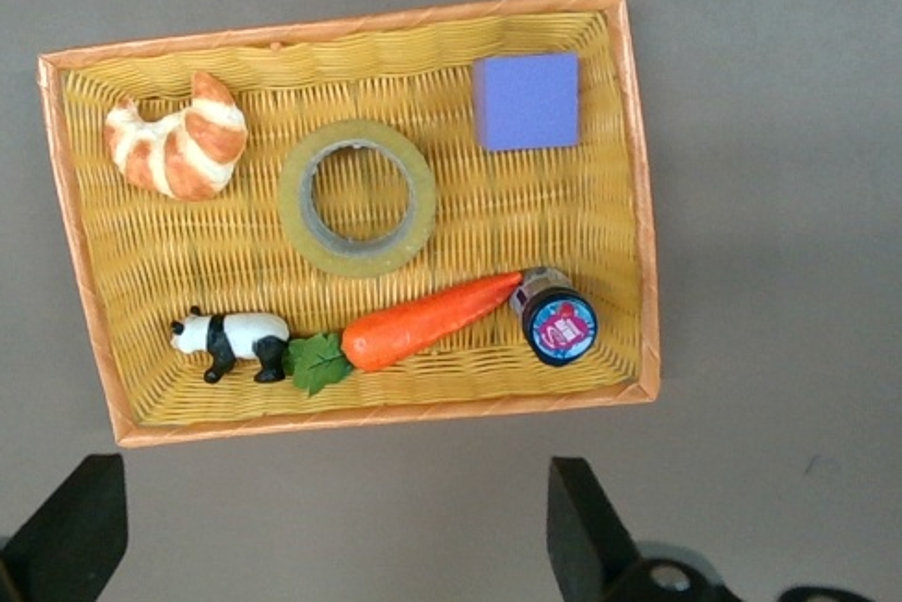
true distance the tray seen at (376, 415) to the tape seen at (293, 202) ... 16.1 centimetres.
estimated width of the tape seen at (293, 202) ... 10.9 centimetres.
